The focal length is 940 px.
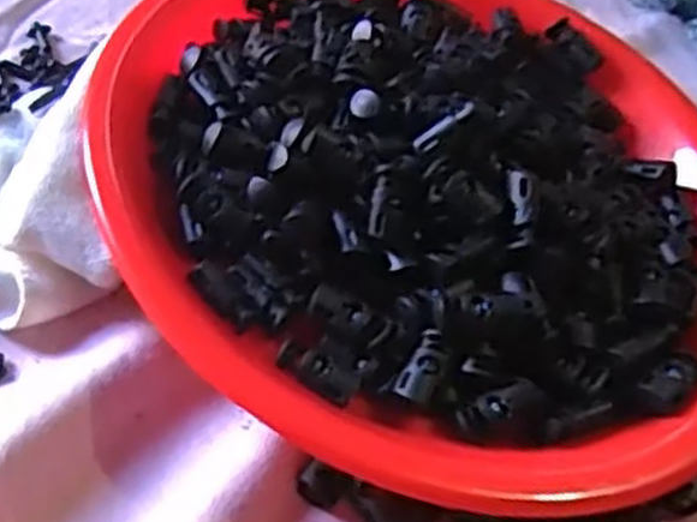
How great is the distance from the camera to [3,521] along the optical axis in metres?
0.274

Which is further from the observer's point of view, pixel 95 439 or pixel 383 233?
pixel 383 233

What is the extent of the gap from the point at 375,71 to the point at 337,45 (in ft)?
0.072

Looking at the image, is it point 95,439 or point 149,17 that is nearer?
point 95,439

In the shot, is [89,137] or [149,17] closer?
[89,137]

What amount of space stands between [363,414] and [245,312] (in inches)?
2.01

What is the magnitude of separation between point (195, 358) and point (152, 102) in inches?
4.30

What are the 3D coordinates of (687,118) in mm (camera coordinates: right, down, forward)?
(140, -62, 427)

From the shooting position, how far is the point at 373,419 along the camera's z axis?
0.320m

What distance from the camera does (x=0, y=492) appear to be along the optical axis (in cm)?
27.7

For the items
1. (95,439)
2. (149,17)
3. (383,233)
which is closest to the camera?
(95,439)

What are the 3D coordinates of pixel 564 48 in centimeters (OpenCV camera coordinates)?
(9.3, -9.4, 43.2)

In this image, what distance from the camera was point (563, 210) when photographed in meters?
0.343

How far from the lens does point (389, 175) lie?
0.333m

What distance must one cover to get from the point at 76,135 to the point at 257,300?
0.086m

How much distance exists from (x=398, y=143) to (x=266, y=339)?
0.086m

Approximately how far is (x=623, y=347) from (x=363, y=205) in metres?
0.099

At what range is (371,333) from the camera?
0.319m

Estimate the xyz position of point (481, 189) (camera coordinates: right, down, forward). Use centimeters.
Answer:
(4.4, -2.5, 33.5)

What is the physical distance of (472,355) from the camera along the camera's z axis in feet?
1.081

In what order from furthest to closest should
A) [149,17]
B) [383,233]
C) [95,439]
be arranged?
[149,17] → [383,233] → [95,439]

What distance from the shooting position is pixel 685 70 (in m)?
0.472

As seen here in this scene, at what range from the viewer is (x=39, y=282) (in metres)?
0.308
